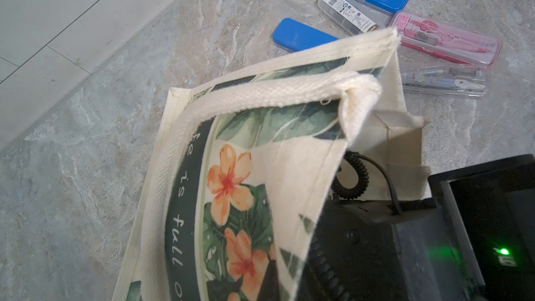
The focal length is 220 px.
How much is the width of the pink case (centimeters)? A rough figure will do. Answer in a sentence. The span of the pink case from edge to edge is 6 cm.
Estimate the true distance between the canvas bag at x=256, y=134 and the pink case at x=450, y=42. In centimeters, please. A rough figure will do. Answer in a sentence. The pink case at x=450, y=42 lies at a distance from the canvas bag at x=256, y=134 of about 39 cm.
What distance separates the canvas bag from the camera (centimeters)? A rough figure will do. Tell me briefly. The canvas bag sits 11 cm from the camera.
